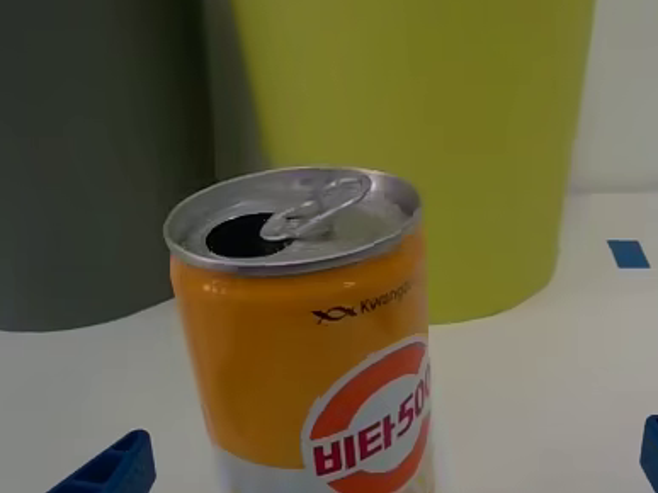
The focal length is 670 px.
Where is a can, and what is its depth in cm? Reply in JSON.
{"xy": [306, 328], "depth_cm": 11.7}
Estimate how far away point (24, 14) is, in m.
0.284
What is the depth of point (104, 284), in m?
0.355
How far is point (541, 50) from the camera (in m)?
0.290
